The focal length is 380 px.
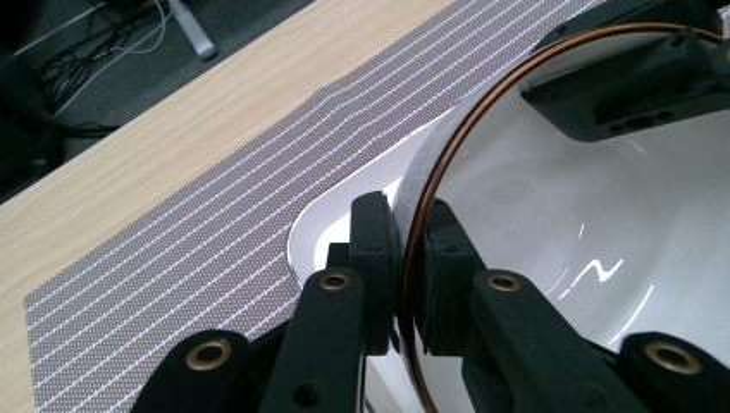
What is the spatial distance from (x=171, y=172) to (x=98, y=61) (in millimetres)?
1813

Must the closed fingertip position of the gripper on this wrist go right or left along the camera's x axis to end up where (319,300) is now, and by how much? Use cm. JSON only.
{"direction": "left", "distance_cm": 1.7}

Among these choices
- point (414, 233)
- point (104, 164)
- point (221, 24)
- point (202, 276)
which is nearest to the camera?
point (414, 233)

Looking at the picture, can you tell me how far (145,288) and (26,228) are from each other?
0.414 feet

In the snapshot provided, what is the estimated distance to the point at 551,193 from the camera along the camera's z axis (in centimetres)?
13.0

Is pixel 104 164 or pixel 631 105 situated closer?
pixel 631 105

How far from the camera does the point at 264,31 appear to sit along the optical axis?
1.470 meters

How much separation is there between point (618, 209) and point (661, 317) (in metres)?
0.043

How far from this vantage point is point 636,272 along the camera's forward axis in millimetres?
138

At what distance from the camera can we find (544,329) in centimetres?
5.5

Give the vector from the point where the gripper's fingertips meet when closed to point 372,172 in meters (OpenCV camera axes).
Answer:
(-0.006, -0.025, 0.085)

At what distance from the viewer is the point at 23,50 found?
159.3 centimetres

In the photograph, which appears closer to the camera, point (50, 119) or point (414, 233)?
point (414, 233)

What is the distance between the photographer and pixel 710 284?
0.407ft

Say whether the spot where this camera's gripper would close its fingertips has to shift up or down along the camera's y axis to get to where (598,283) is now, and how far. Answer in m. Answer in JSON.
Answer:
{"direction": "down", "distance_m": 0.021}

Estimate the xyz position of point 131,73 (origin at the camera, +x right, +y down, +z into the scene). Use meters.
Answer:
(-0.952, -0.546, 1.512)

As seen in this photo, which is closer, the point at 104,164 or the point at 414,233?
the point at 414,233

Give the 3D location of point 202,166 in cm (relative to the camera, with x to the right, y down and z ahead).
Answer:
(-11.0, -2.7, 25.1)

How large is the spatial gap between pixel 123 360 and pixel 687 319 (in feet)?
0.818

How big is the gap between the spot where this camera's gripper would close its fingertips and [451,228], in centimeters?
3.3

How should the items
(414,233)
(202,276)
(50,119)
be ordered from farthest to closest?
(50,119), (202,276), (414,233)

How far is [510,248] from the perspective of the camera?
0.457ft

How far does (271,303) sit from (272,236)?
3.8cm

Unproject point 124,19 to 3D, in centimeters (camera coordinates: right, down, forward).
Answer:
(-112.8, -87.8, 173.9)

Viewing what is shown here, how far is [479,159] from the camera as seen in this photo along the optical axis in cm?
12.2

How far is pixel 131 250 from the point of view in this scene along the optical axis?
0.747 ft

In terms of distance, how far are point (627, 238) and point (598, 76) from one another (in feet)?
0.257
